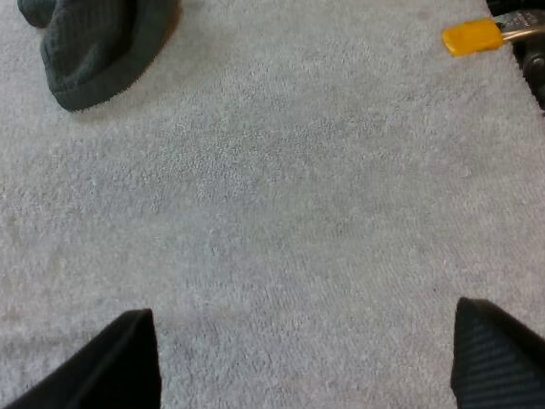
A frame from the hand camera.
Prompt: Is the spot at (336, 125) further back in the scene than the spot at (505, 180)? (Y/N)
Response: Y

